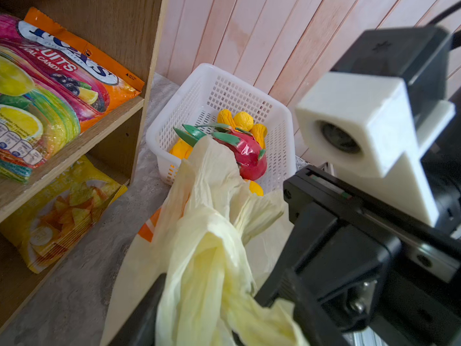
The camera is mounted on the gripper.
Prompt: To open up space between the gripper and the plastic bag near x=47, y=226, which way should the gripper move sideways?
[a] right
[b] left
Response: a

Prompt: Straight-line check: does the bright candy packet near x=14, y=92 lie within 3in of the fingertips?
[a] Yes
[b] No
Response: b

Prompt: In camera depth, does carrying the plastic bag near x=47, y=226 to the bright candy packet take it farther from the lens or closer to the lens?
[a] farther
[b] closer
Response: b

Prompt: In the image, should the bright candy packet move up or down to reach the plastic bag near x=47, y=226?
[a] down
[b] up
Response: a

